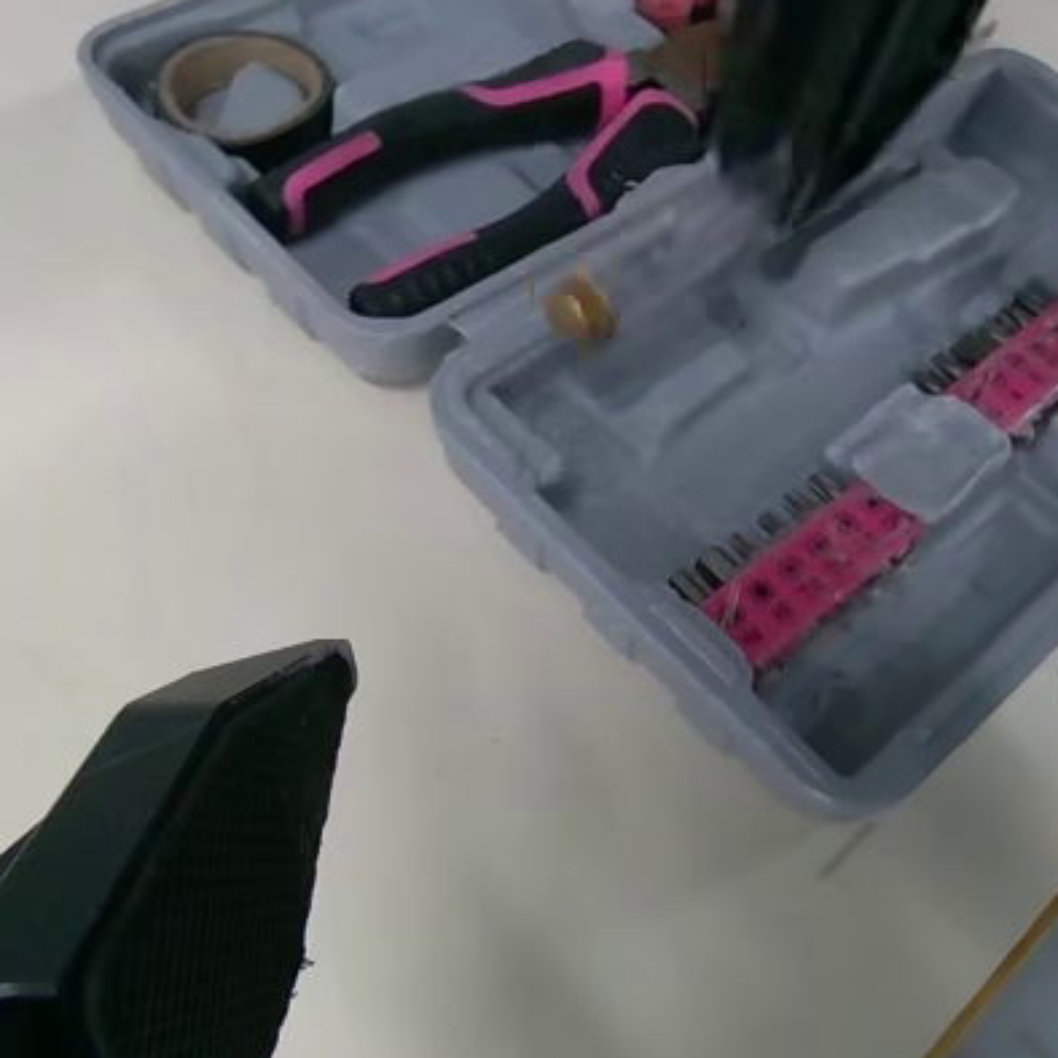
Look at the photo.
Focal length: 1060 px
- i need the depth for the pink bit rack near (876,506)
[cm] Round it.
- 21 cm
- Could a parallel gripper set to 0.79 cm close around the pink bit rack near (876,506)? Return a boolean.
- false
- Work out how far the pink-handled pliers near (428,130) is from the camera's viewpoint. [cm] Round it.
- 24 cm
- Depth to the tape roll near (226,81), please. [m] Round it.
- 0.25 m
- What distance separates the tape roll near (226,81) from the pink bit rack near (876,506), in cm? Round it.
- 19 cm
